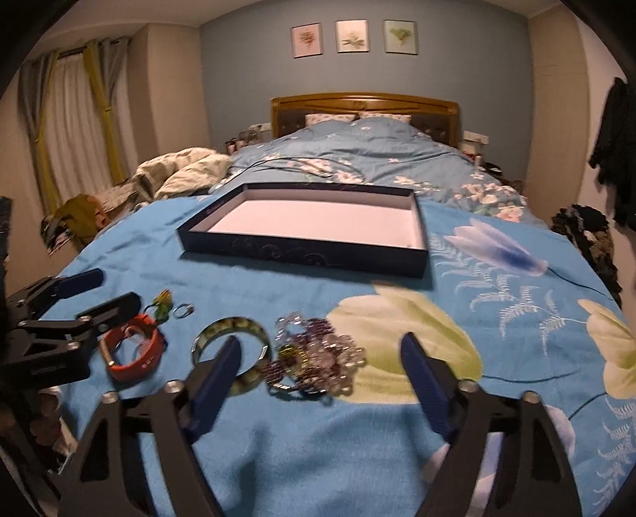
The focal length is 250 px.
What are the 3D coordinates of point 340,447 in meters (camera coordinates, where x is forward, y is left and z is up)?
(0.111, -0.011, -0.095)

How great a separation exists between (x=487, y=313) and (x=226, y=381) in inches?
8.24

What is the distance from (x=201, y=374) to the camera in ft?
0.258

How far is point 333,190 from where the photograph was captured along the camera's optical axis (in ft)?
1.241

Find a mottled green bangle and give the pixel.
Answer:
[264,343]

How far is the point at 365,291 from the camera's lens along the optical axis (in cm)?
21.5

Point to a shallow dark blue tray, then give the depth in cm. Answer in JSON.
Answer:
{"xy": [301, 254], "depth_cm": 24.3}

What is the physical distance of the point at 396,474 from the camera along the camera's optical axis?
3.70 inches

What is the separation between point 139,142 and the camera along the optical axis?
1.798m

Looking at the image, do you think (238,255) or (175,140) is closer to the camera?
(238,255)

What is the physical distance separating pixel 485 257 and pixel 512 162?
99.11 inches

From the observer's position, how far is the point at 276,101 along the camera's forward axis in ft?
6.619

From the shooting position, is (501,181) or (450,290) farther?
(501,181)

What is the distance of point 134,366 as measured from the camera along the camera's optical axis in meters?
0.134

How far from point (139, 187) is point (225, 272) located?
73.0 cm

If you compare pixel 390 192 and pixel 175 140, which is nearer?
pixel 390 192

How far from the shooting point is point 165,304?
0.658ft

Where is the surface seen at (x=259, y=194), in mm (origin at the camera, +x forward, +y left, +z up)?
(411, 108, 145)

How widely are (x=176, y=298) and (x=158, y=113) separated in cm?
263.5
